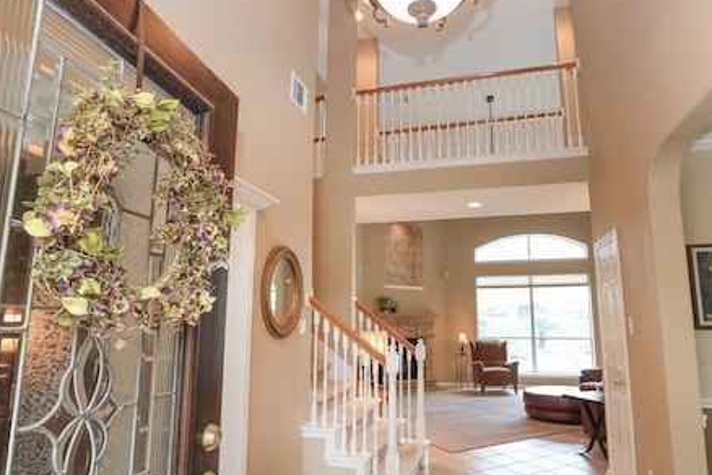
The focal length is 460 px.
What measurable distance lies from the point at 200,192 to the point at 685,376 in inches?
112

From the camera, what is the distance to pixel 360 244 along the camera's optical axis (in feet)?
31.7

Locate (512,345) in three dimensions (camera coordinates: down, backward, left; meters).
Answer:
(2.40, -10.04, -3.49)

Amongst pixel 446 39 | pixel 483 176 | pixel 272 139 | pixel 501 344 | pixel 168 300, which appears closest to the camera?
pixel 168 300

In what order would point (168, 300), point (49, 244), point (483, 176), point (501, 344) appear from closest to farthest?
1. point (49, 244)
2. point (168, 300)
3. point (483, 176)
4. point (501, 344)

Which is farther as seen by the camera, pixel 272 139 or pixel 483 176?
pixel 483 176

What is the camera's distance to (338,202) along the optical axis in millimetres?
5596

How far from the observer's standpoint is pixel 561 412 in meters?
6.38

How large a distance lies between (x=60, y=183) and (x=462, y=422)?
661 centimetres

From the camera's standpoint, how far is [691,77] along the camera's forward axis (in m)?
2.15

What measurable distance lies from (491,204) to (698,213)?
266cm

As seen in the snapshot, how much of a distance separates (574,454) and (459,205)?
3132mm

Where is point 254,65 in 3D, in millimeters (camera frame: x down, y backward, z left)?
(-1133, -3088, 666)

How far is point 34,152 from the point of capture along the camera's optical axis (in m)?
0.98

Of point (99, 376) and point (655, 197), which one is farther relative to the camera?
point (655, 197)

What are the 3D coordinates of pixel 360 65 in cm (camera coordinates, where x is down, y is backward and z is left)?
(-249, -672, -7)

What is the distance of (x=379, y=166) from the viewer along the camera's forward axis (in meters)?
5.57

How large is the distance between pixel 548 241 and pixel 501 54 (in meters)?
4.55

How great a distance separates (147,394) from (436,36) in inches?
274

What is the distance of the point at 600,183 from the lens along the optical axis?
4192 mm

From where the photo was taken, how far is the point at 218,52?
2660mm

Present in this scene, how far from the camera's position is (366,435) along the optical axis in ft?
12.4

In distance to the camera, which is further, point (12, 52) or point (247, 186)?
point (247, 186)
